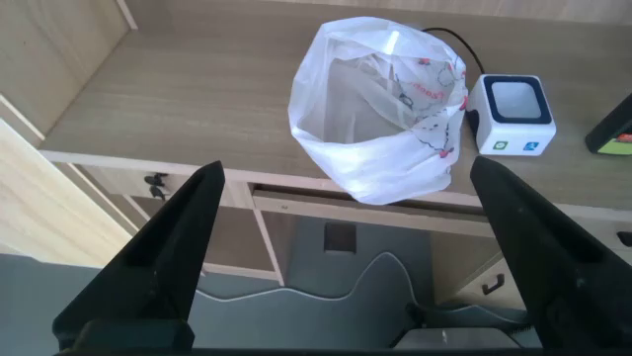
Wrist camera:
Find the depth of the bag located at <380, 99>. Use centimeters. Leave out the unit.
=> 54.3
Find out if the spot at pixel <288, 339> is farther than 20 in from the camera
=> yep
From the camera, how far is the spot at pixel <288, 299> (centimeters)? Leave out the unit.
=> 106.5
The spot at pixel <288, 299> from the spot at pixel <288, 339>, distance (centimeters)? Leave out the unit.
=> 12.2
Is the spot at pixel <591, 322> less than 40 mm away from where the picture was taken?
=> nope
